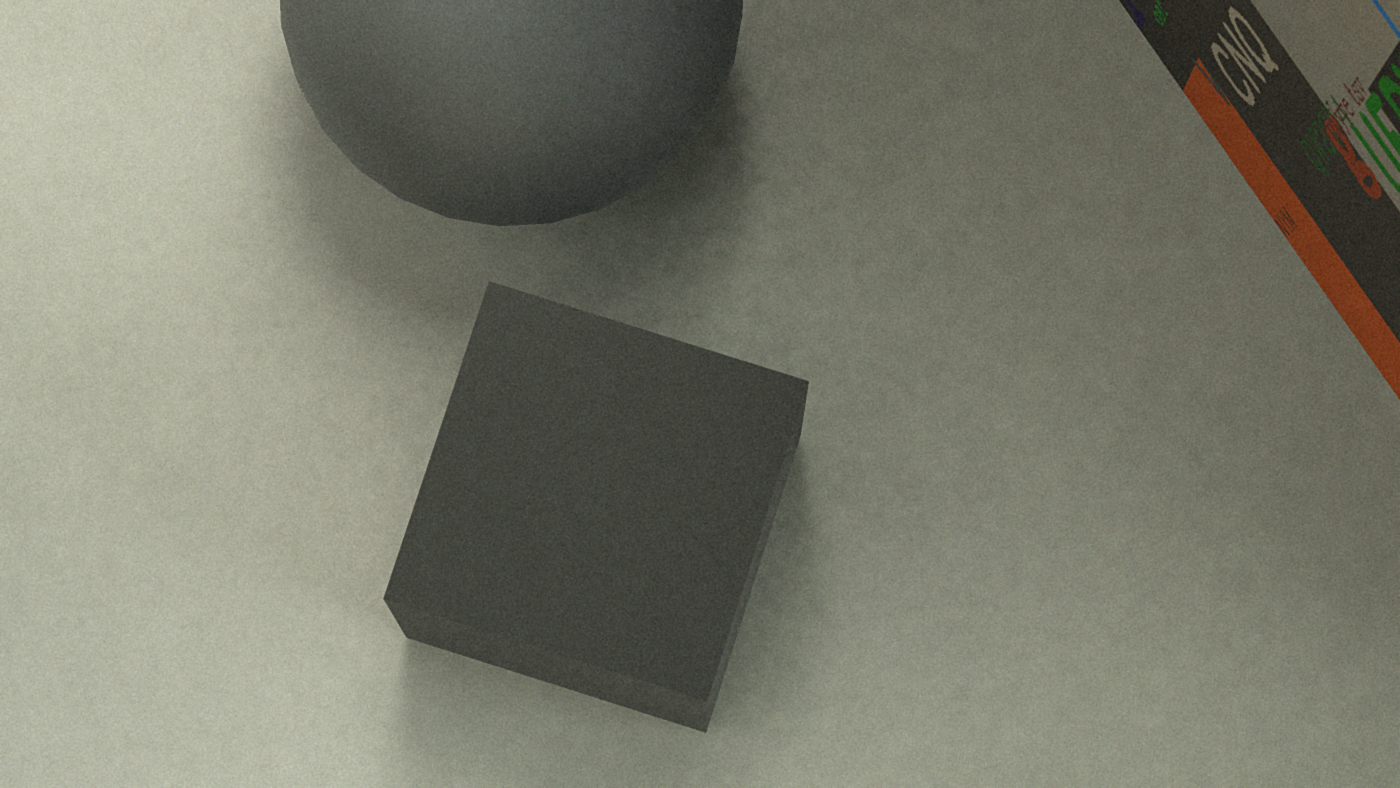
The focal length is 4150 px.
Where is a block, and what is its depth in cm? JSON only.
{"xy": [596, 506], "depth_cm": 48.6}
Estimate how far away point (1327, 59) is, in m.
0.468
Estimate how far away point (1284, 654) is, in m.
0.523
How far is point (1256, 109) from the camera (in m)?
0.508
